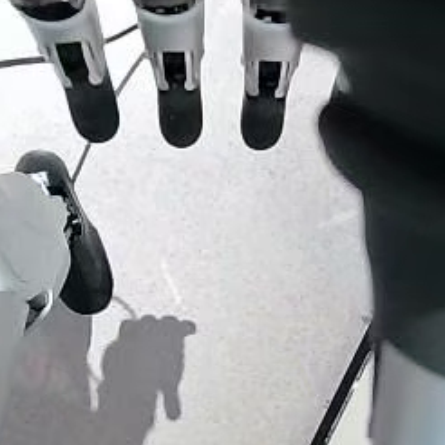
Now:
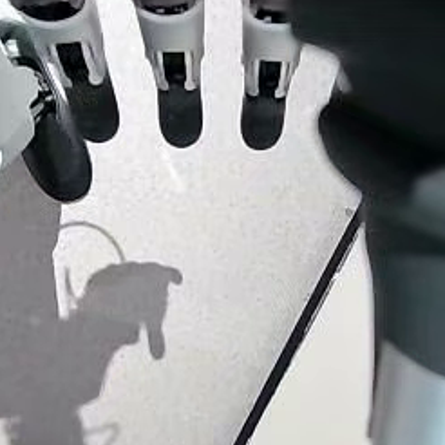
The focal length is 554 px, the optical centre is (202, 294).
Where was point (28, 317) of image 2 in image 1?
[45, 427]
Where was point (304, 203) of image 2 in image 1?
[321, 312]
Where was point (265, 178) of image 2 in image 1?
[280, 288]
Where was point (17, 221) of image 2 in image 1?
[40, 332]
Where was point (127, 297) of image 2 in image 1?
[145, 406]
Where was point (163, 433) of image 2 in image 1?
out of view
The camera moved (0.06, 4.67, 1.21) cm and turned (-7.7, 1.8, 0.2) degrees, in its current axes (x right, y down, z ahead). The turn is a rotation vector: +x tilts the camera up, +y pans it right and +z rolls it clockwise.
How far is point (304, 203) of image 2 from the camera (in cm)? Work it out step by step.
Same point in image 1: (321, 312)
Lens distortion: small
Corrected for the turn = (321, 312) rotated by (7.7, -1.8, -0.2) degrees = (303, 237)
Parallax in y = 237 − 203 = 34 px
Pixels from centre = 237 − 294 = -57 px
Depth = (focal length × move down − pixels from centre × move ahead) / parallax = (554 × 4.67 − (-57) × 1.21) / 34 = (2587.18 − (-68.97)) / 34 = 2656.15 / 34 = 78.1 cm
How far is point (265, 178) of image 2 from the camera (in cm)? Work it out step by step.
Same point in image 1: (280, 288)
Lens distortion: small
Corrected for the turn = (280, 288) rotated by (7.7, -1.8, -0.2) degrees = (263, 213)
Parallax in y = 213 − 178 = 35 px
Pixels from centre = 213 − 294 = -81 px
Depth = (focal length × move down − pixels from centre × move ahead) / parallax = (554 × 4.67 − (-81) × 1.21) / 35 = (2587.18 − (-98.01)) / 35 = 2685.19 / 35 = 76.7 cm
